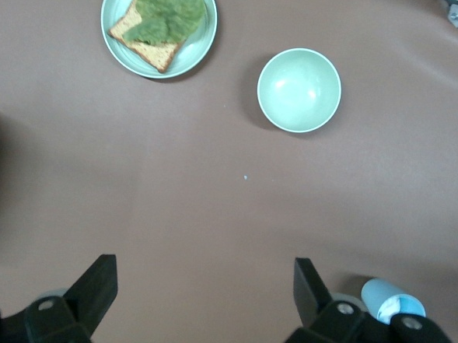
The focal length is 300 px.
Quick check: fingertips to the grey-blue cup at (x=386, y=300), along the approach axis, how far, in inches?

approx. 11.4 in

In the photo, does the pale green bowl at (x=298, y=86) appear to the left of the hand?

no

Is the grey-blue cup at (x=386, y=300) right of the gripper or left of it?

right

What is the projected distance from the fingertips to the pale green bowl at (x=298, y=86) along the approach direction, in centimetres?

approx. 37.4 cm

